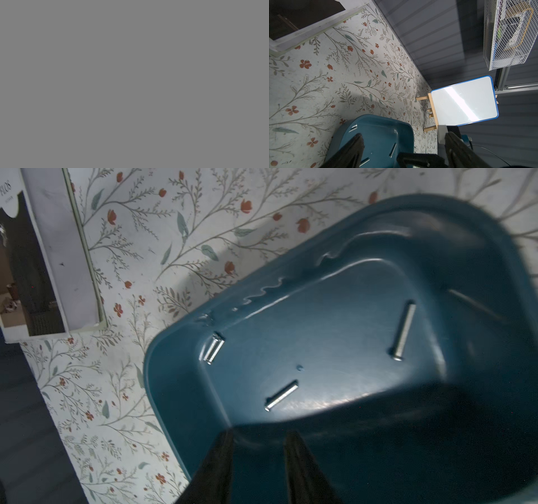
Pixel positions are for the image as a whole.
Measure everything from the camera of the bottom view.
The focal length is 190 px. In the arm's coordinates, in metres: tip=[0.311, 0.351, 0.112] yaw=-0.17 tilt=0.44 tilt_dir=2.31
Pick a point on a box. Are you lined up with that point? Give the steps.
Box: at (174, 389)
Spot straight below the gripper: (296, 367)
Gap right in the image ≈ -0.110 m
Gap up in the image ≈ -0.020 m
Image right, in the arm's axes = (cos(yaw), sin(yaw)) = (cos(-0.17), sin(-0.17)) = (0.986, -0.169)
Image up, in the arm's axes = (-sin(yaw), cos(yaw)) = (0.169, 0.986)
Move = gap right × image right + gap up × image up = -0.110 × (0.986, -0.169) + (-0.020) × (0.169, 0.986) = (-0.112, -0.001) m
Goal = tip + move = (0.311, 0.351) + (-0.112, -0.001) = (0.199, 0.350) m
Distance to move = √((-0.112)² + (-0.001)²) = 0.112 m
Lined up (within 0.02 m)? 0.112 ≥ 0.02, so no
